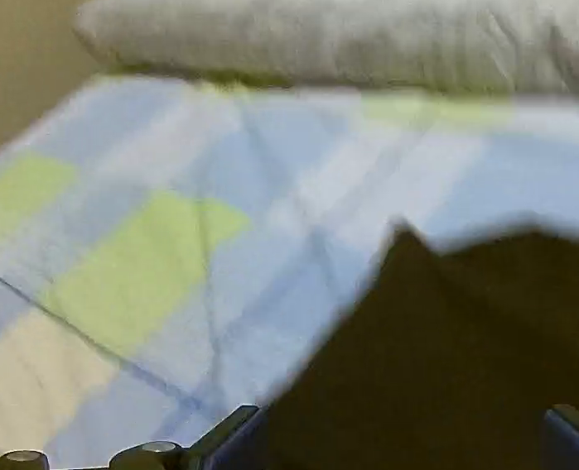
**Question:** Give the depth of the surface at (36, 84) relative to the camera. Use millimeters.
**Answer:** 1444

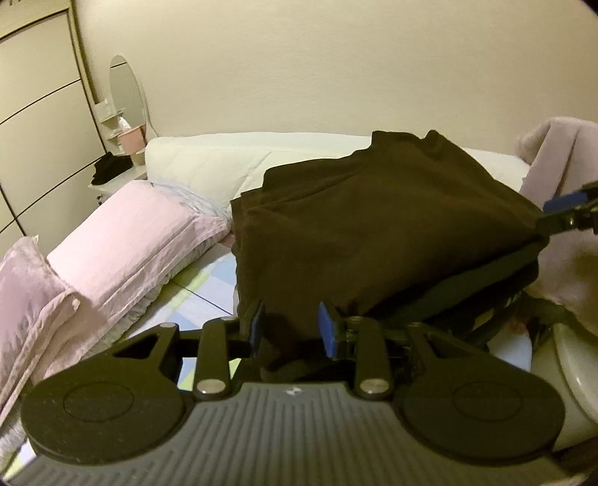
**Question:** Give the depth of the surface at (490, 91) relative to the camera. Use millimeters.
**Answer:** 432

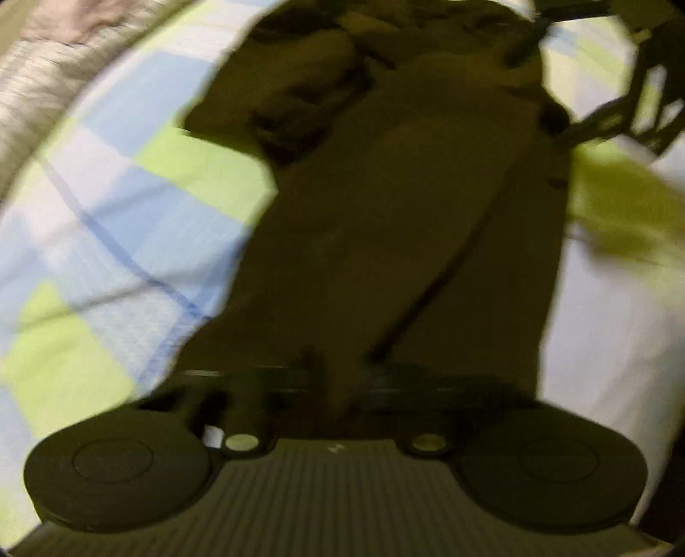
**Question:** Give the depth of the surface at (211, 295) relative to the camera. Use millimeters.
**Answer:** 188

